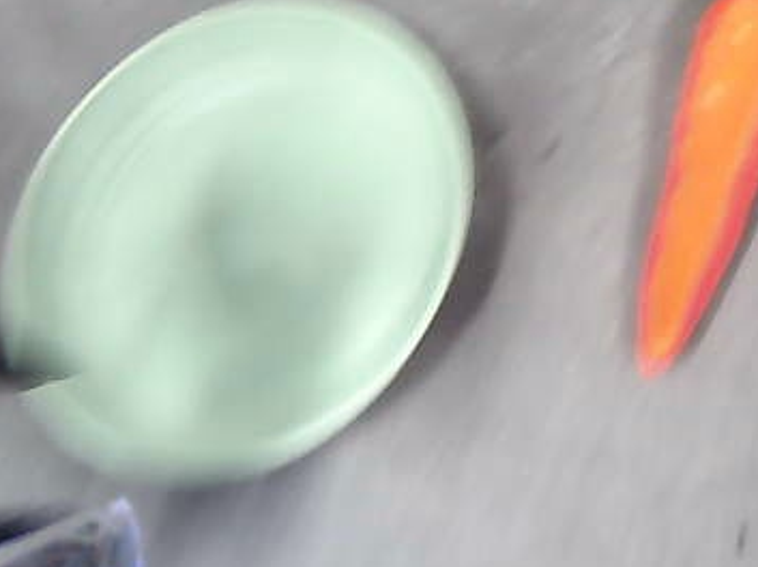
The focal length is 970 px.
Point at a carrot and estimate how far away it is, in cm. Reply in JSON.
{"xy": [729, 162], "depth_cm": 33.9}
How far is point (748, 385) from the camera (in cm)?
33.7
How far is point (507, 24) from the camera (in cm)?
40.9
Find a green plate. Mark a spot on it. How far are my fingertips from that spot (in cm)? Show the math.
Where the fingertips would meet: at (475, 538), depth ≈ 13.4 cm
Green plate: at (235, 235), depth ≈ 41.2 cm
Forward = object depth − fingertip depth = 41.2 − 13.4 = 27.8 cm
Right of the fingertips ≈ -10.3 cm
Down from the fingertips ≈ -7.5 cm
Total distance = √(forward² + right² + down²) = √(27.8² + (-10.3)² + (-7.5)²) = 30.6 cm
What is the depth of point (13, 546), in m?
0.11
